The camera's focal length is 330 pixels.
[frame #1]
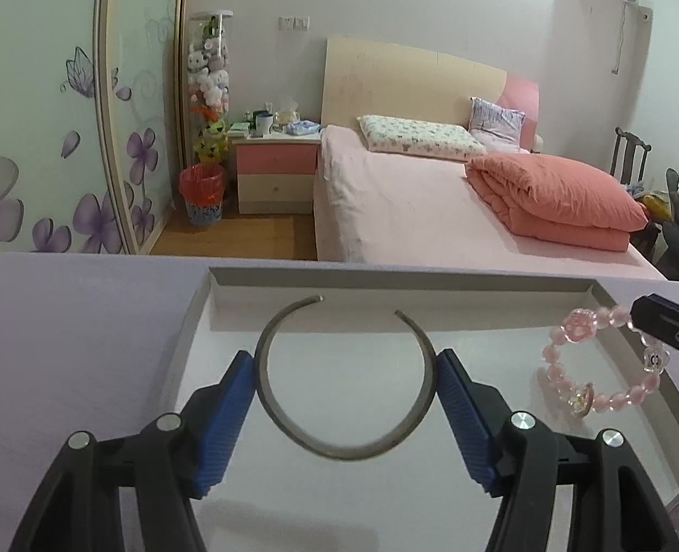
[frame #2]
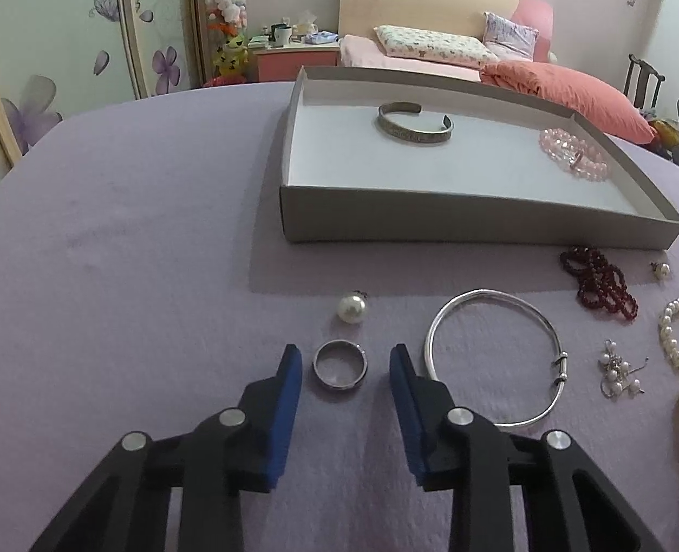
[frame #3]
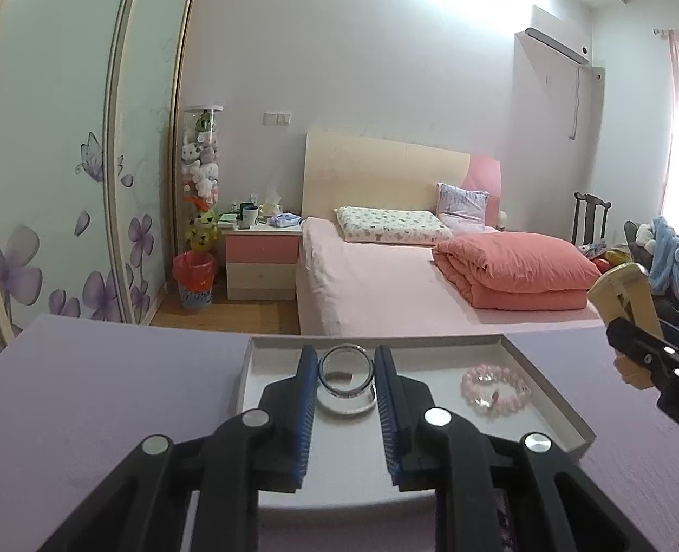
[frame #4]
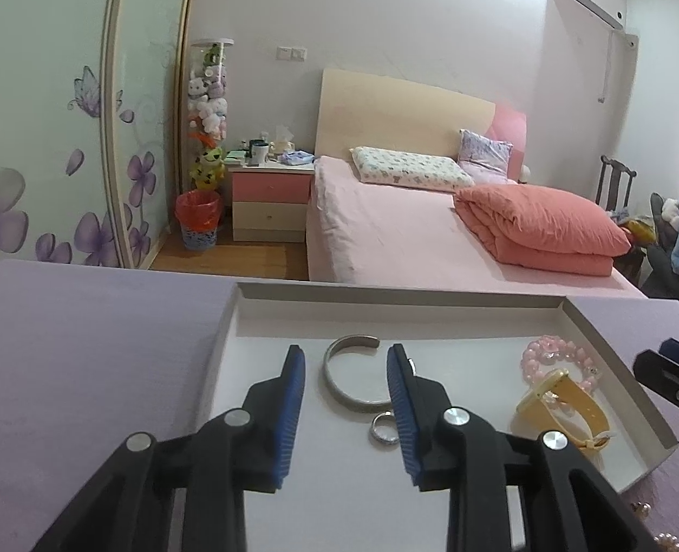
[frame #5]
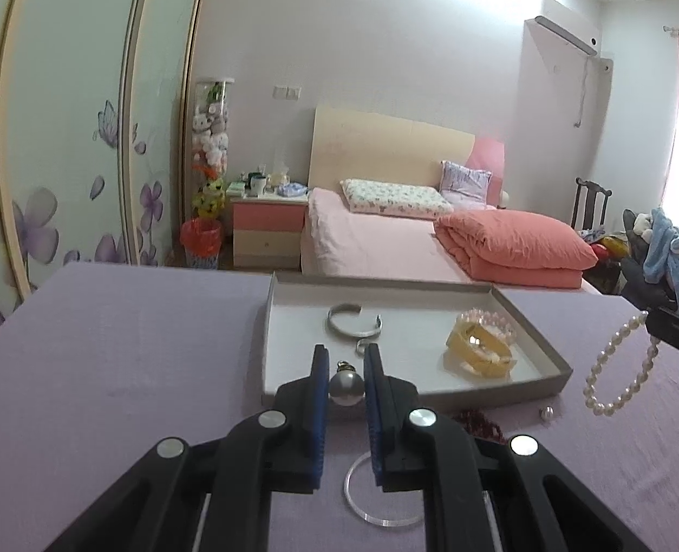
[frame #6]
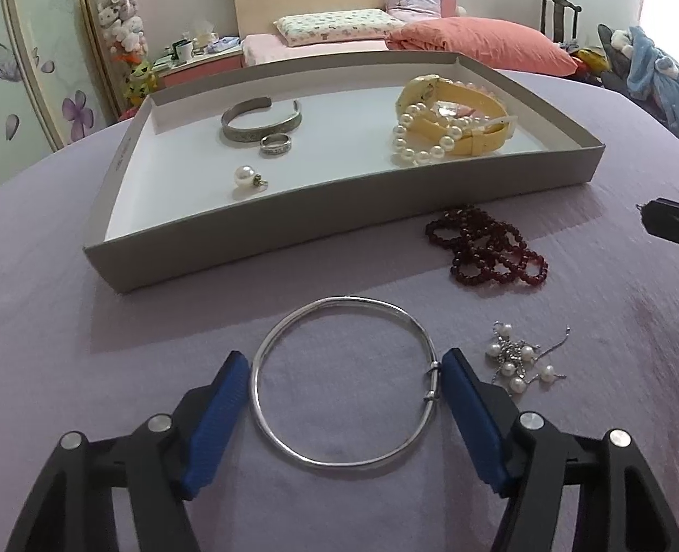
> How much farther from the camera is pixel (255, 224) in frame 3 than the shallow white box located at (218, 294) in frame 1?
1.731 metres
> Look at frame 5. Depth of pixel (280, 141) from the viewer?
2.106 metres
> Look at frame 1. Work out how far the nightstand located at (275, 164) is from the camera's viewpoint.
1.704 metres
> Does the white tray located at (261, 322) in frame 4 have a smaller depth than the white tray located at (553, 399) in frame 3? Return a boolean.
true
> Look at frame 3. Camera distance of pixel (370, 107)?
2.047 metres
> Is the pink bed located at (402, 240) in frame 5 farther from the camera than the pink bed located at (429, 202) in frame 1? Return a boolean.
true
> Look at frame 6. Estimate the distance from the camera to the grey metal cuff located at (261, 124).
0.241 metres
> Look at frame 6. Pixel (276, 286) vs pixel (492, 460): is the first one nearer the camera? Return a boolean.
false
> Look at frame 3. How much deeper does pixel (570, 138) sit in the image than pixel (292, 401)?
2.262 metres
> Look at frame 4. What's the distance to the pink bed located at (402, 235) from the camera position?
1.194 metres
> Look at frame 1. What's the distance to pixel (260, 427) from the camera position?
0.157 metres
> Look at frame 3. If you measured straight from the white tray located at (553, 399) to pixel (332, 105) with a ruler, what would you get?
2.148 metres
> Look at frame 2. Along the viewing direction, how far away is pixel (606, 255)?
0.180 metres
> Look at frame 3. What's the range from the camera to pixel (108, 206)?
1.175 metres
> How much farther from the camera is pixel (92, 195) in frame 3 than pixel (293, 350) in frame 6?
0.907 metres
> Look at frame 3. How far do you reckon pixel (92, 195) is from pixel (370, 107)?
1.769 metres
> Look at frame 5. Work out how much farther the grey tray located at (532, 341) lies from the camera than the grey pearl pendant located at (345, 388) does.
0.252 metres
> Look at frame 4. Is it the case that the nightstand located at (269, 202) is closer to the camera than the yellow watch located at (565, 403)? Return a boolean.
false
